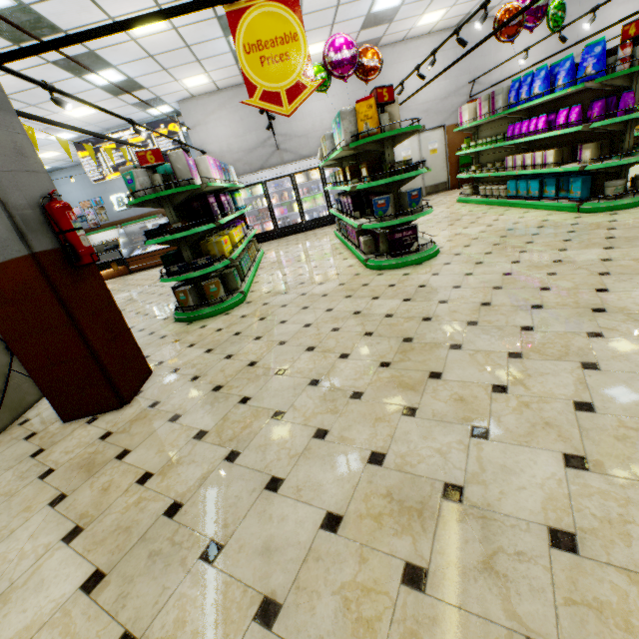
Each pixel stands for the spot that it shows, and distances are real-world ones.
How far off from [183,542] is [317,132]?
12.4m

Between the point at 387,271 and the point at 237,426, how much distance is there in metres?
3.54

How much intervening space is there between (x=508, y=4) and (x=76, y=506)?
9532mm

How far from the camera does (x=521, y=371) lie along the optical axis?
2266 millimetres

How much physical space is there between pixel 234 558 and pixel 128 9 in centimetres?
827

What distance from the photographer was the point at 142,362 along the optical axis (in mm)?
3582

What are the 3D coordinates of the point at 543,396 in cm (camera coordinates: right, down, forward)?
(141, 49, 201)

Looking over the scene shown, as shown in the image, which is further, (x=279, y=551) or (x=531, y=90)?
(x=531, y=90)

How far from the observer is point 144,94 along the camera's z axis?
30.7ft

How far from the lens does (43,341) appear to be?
282 cm

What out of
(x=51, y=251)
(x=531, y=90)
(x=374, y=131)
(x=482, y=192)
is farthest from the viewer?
(x=482, y=192)

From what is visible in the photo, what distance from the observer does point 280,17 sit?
2.43 meters

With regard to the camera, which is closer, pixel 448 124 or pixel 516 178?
pixel 516 178

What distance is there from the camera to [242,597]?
55.0 inches

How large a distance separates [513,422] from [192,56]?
10.2m

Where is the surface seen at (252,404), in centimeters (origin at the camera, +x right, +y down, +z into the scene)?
(-57, 72, 268)

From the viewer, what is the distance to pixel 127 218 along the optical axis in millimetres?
16734

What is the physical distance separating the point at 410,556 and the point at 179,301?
4.83 metres

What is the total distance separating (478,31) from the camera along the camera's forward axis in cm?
1059

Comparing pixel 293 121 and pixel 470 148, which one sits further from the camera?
pixel 293 121

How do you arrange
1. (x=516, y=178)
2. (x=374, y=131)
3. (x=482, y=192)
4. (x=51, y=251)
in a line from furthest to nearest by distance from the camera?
(x=482, y=192)
(x=516, y=178)
(x=374, y=131)
(x=51, y=251)

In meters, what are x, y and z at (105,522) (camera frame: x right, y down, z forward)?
(-1.30, 1.23, 1.94)

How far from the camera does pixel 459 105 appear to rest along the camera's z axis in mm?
11359
